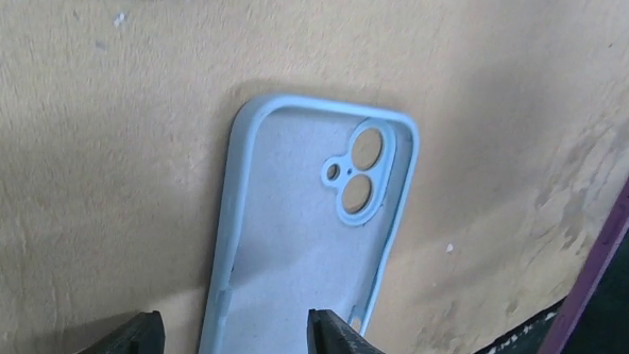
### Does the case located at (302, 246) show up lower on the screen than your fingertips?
no

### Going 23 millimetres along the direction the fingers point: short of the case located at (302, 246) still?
yes

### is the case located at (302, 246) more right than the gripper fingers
yes

